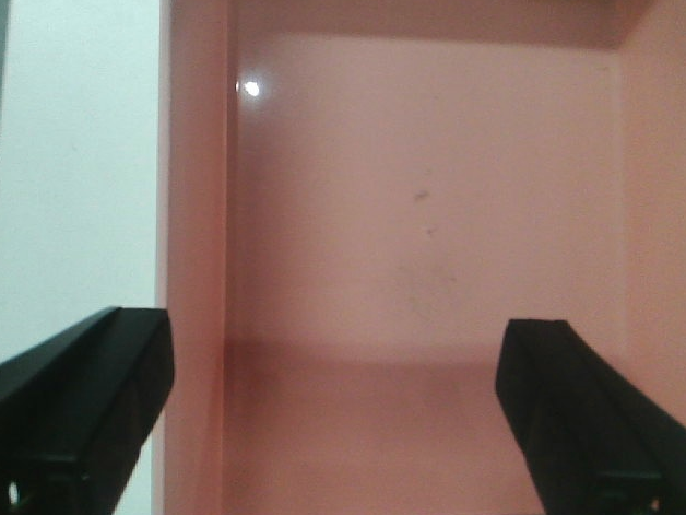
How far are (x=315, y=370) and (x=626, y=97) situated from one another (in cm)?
21.8

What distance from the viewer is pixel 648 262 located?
292 millimetres

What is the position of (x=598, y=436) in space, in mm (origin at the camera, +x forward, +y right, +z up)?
(83, 38, -27)

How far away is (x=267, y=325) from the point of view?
293 millimetres

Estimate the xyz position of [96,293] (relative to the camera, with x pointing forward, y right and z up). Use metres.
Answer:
(0.292, -0.134, -0.020)

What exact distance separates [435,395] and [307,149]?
0.492ft

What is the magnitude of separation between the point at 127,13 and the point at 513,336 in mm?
280

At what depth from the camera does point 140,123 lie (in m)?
0.30

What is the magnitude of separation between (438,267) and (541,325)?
0.17 meters

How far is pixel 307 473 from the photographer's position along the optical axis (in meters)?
0.29

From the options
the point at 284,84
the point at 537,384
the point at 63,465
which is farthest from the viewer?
the point at 284,84

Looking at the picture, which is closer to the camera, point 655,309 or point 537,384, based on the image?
point 537,384

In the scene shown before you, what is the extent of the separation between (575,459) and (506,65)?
0.810 feet

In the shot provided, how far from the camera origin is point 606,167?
287 millimetres

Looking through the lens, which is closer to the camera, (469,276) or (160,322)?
(160,322)

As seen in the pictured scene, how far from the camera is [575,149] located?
0.29 metres

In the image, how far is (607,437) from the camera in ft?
0.27

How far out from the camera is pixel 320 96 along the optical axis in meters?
0.28

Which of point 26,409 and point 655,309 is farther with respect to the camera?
point 655,309

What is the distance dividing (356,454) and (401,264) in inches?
4.19

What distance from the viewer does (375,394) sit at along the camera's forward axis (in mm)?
293

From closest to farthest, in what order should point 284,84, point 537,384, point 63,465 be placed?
1. point 63,465
2. point 537,384
3. point 284,84

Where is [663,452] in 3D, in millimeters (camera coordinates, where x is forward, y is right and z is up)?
(78, 45, -27)
